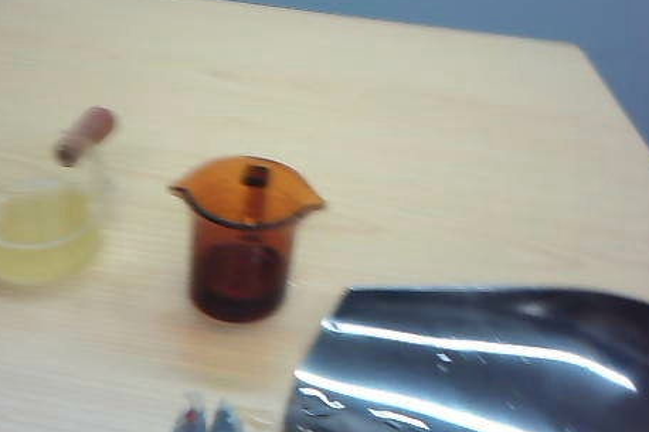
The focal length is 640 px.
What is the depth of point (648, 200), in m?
0.436
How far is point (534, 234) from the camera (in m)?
0.390
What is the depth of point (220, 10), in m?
0.677
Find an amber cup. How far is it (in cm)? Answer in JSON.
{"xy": [245, 237], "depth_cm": 27.5}
